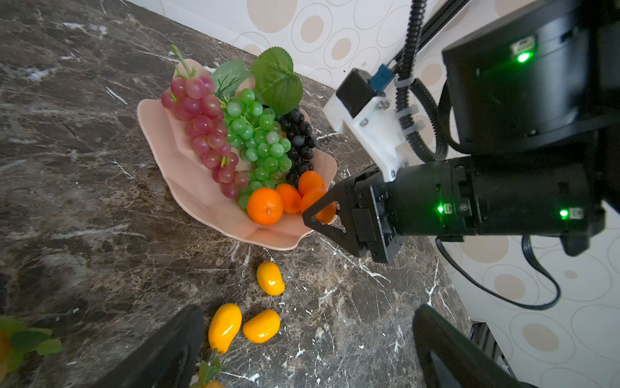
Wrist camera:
Prompt: sideways move needed to align with the orange fruit at (265, 204)?
Response: left by 45 mm

Prompt: What would it take, sideways and vertically, for the arm to point at the larger yellow fruit at (224, 326)?
Response: left by 75 mm / down by 105 mm

Prompt: How distant is the pink fruit bowl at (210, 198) from the gripper fingertips?
Response: roughly 194 mm

Prompt: So how far away from us is the larger yellow fruit at (224, 326) in this picture?
Response: roughly 201 mm

